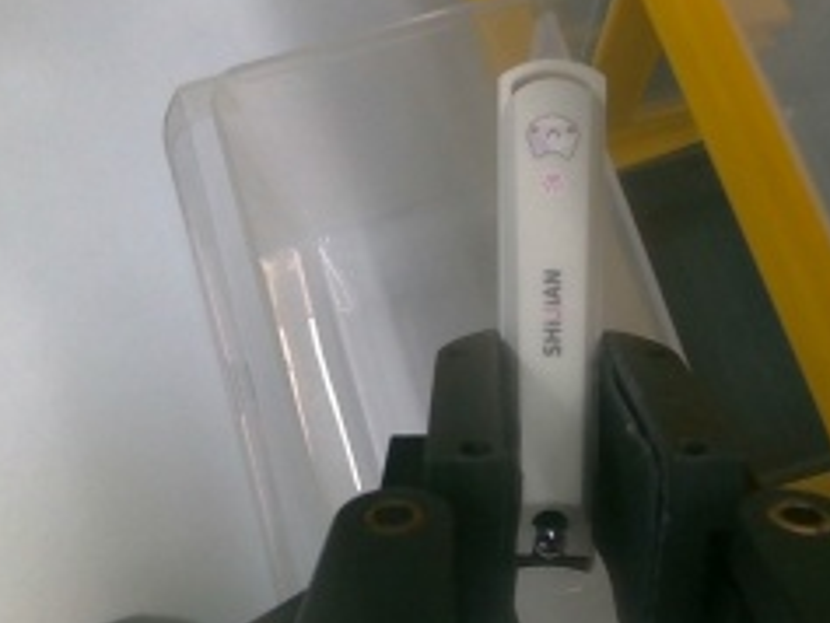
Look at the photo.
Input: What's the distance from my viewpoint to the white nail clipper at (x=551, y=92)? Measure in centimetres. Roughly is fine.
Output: Roughly 9cm.
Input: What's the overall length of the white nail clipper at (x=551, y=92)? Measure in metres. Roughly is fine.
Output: Roughly 0.06m.
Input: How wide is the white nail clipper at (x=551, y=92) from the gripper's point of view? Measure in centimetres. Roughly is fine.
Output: Roughly 1cm.
